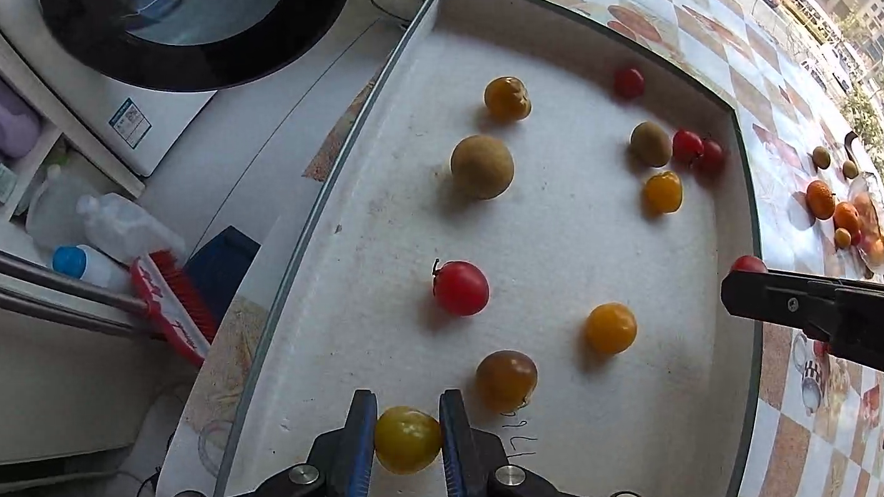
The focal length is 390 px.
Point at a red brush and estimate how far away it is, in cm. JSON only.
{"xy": [174, 306], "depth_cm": 49.8}
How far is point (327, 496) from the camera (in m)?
0.07
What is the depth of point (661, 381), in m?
0.15
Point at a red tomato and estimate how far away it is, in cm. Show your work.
Location: (460, 287)
Endpoints: (432, 288), (489, 289)
Size in the image = sqrt((489 - 432)^2 + (289 - 288)^2) = 57 px
Real size: about 2.2 cm
Distance = focal length * real size / size in the image = 390 * 2.2 / 57 = 15.1 cm
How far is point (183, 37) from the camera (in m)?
0.46
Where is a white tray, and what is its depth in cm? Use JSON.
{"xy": [342, 225], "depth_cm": 15.9}
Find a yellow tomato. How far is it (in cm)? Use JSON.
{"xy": [406, 439], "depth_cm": 11.1}
